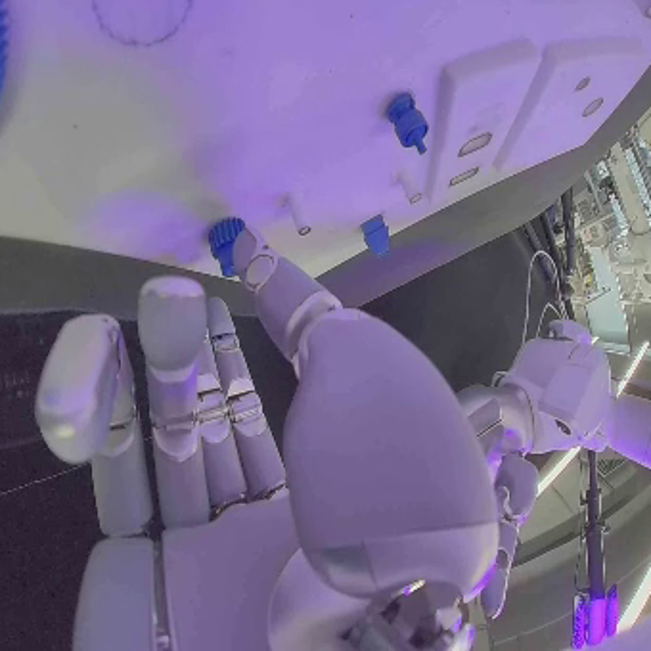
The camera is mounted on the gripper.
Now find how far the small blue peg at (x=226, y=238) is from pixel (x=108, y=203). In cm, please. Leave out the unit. 6.0
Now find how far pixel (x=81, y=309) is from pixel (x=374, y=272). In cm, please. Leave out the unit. 36.7
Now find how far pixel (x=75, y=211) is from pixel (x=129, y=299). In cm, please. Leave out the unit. 9.5
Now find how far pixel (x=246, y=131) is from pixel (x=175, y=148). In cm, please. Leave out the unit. 2.7
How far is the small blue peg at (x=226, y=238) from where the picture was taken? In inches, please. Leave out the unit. 4.9
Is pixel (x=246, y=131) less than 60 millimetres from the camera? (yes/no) No.
